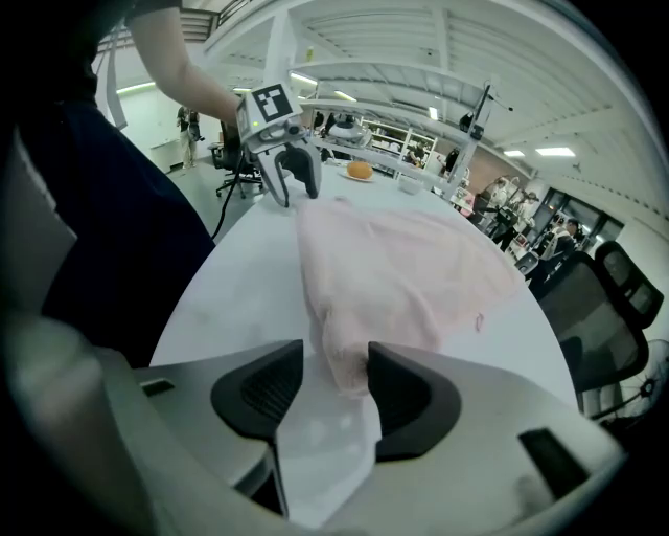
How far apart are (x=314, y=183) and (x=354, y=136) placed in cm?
158.0

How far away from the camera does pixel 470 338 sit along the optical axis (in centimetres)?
14.5

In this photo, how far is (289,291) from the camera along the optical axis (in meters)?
0.158

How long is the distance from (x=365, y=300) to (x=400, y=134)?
6862 millimetres

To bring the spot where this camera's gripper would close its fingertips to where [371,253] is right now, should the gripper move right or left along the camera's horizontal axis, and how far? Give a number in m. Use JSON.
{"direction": "right", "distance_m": 0.057}

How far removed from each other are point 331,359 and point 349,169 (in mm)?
567

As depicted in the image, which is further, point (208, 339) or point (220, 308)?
point (220, 308)

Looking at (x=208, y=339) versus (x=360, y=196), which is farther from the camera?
(x=360, y=196)

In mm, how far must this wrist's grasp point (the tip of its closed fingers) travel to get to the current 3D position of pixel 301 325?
37

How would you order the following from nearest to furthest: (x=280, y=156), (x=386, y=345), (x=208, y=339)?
(x=386, y=345)
(x=208, y=339)
(x=280, y=156)

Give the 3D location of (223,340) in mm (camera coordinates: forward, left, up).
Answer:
(109, 95, -67)

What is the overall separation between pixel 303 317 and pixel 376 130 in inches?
278.09

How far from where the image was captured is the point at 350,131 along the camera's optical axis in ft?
4.279

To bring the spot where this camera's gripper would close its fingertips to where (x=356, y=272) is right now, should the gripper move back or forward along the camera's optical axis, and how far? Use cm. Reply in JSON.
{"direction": "forward", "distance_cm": 6.9}

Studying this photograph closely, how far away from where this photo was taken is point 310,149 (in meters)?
0.242

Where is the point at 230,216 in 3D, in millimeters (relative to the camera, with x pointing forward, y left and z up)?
(1525, 1160, 512)

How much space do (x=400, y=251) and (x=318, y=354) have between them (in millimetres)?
186

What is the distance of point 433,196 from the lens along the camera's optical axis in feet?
2.028

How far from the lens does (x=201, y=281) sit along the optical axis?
0.144 m

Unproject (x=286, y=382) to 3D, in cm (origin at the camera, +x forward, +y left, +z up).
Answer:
(7.8, 2.8, -7.2)

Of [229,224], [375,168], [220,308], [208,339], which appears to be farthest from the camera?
[375,168]

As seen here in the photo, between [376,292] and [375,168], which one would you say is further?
[375,168]

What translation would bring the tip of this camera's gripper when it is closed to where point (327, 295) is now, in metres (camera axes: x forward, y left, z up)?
(0.040, 0.000, 0.021)

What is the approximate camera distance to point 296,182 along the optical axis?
0.400 meters

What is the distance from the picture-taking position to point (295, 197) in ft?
1.062

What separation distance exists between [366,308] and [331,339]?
0.146 ft

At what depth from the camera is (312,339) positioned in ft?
0.418
